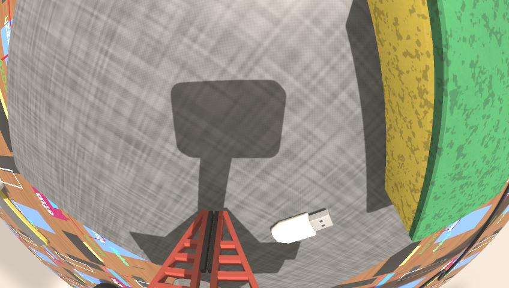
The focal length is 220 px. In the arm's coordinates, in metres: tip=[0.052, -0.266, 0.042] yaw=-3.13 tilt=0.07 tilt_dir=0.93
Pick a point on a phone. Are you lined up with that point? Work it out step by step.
Phone: pixel (26, 223)
Going straight down, the gripper lands at: (215, 207)
Error right in the picture ≈ -0.311 m
Error up in the picture ≈ -0.095 m
Picture right, in the arm's axes = (cos(yaw), sin(yaw)) = (cos(-3.13), sin(-3.13)) = (-1.000, -0.012)
Picture up, in the arm's axes = (-sin(yaw), cos(yaw)) = (0.012, -1.000)
Move = error right × picture right + error up × picture up = -0.311 × (-1.000, -0.012) + (-0.095) × (0.012, -1.000) = (0.310, 0.099) m
New position = tip + move = (0.052, -0.266) + (0.310, 0.099) = (0.362, -0.167) m
Distance to move = √(0.310² + 0.099²) = 0.325 m
Lined up (within 0.02 m)? 0.325 ≥ 0.02, so no
